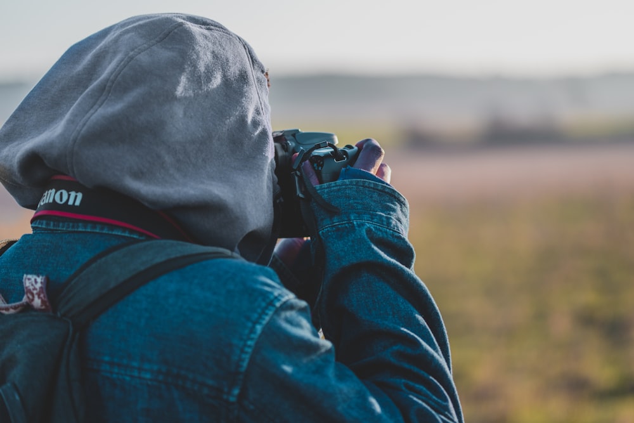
What distance is the camera strap at (x=104, y=209) from the camera at? Round it.
About 91 cm

